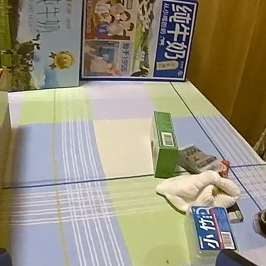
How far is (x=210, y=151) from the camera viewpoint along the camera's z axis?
0.569 m

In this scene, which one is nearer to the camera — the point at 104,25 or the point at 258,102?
the point at 104,25

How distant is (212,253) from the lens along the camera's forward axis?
336mm

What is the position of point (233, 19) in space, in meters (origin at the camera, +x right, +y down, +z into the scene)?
(0.312, -0.360, 0.892)

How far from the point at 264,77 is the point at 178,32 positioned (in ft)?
1.552

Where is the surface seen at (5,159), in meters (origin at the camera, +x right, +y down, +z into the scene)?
(-0.202, 0.039, 0.466)

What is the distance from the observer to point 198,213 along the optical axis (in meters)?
0.387

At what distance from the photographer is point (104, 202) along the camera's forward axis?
1.413ft

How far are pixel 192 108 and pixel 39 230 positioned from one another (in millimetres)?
463

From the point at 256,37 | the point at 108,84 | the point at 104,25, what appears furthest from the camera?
the point at 256,37

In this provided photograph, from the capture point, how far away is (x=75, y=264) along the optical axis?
1.098 feet

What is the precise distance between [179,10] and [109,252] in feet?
1.960

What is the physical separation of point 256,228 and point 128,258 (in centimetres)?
19.6

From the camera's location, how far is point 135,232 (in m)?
0.391

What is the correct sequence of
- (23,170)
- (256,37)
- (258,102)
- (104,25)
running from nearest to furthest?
(23,170) → (104,25) → (256,37) → (258,102)

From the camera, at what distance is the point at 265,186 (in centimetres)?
50.3

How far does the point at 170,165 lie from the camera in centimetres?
47.9

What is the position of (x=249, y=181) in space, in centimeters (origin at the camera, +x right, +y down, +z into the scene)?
(20.2, 7.9, 50.7)

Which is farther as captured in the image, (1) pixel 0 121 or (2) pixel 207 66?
(2) pixel 207 66

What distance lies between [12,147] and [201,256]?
1.183 ft

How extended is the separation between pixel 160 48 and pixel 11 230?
0.576 metres

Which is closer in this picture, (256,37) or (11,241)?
(11,241)

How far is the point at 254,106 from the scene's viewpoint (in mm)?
1119
